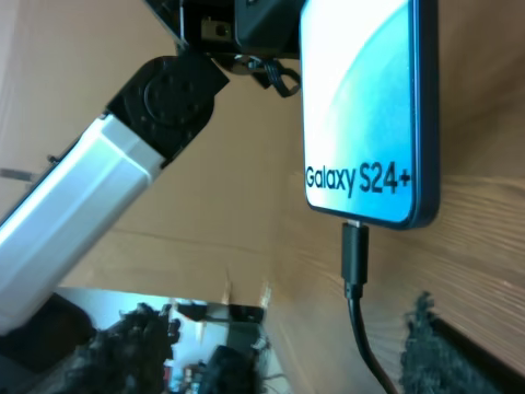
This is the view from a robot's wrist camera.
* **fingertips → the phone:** 8.8 centimeters.
